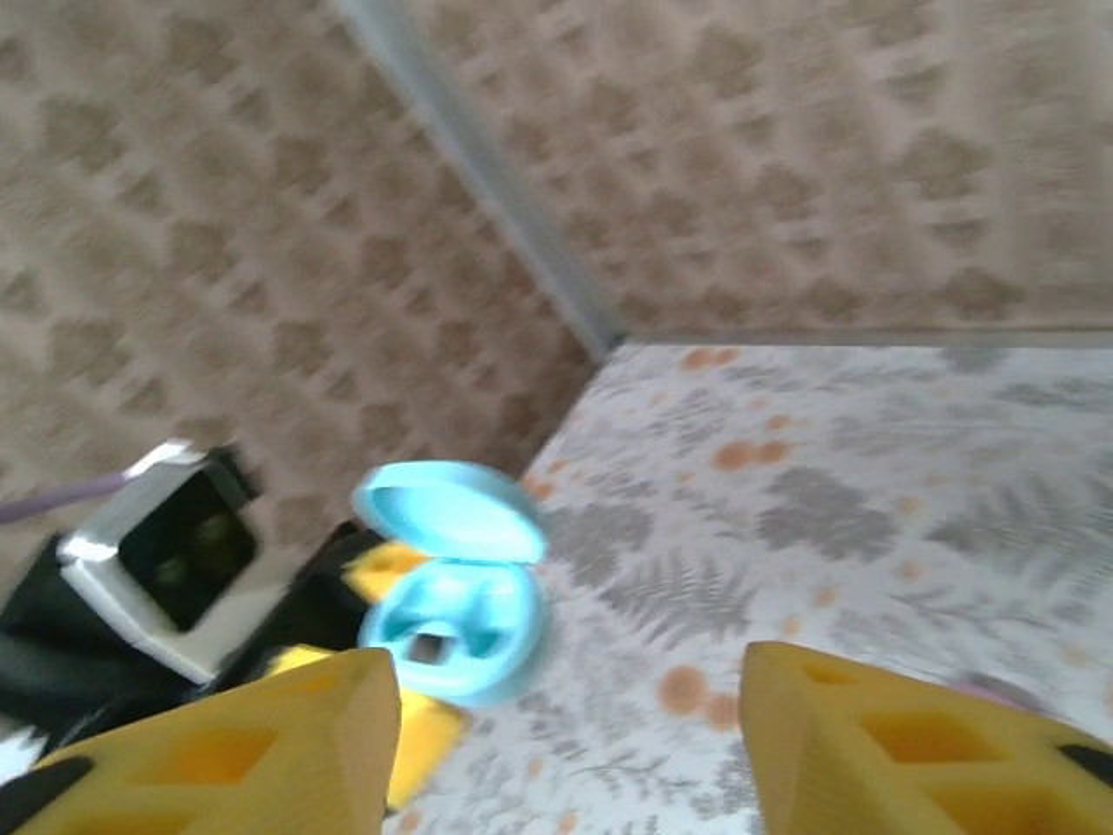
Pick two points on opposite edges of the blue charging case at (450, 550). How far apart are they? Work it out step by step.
Physical size ~ 6.3 cm
Endpoints: (447, 462), (456, 705)
Size in pixels = sqrt((456 - 447)**2 + (705 - 462)**2) = 243 px
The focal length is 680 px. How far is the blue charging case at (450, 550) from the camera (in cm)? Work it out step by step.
Depth = focal length * physical size / size in pixels = 680 * 6.3 / 243 = 17.6 cm
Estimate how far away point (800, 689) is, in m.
0.074
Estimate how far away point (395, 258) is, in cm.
81.0
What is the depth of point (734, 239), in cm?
73.3
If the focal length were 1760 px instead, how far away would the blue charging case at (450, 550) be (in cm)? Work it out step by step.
Depth = focal length * physical size / size in pixels = 1760 * 6.3 / 243 = 45.6 cm
